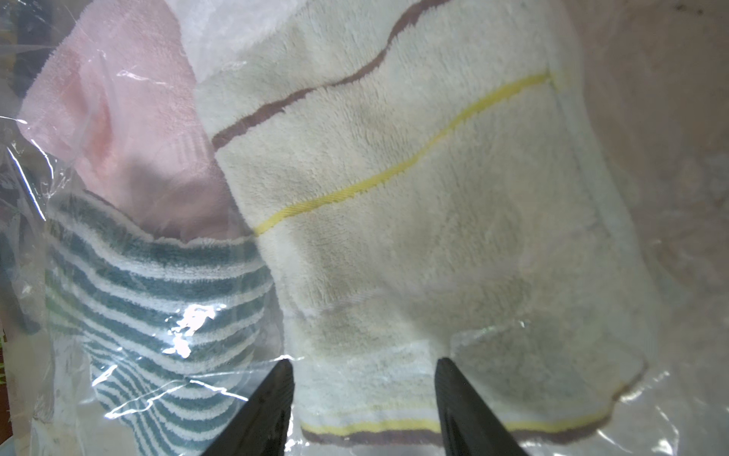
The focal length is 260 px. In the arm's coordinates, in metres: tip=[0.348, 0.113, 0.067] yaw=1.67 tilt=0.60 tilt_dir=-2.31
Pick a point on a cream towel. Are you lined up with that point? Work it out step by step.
Cream towel: pixel (414, 168)
Going straight down, the gripper lands at: (385, 346)
Offset right in the image ≈ 0.012 m
Offset up in the image ≈ 0.074 m
Image right, in the arm's axes = (cos(yaw), sin(yaw)) = (cos(1.67), sin(1.67)) = (-0.099, 0.995)
Image up, in the arm's axes = (-sin(yaw), cos(yaw)) = (-0.995, -0.099)
Move = offset right × image right + offset up × image up = 0.012 × (-0.099, 0.995) + 0.074 × (-0.995, -0.099) = (-0.075, 0.005) m
New position = tip + move = (0.348, 0.113) + (-0.075, 0.005) = (0.273, 0.118) m
Length of the move = √((-0.075)² + 0.005²) = 0.075 m
Lined up (within 0.02 m)? 0.075 ≥ 0.02, so no
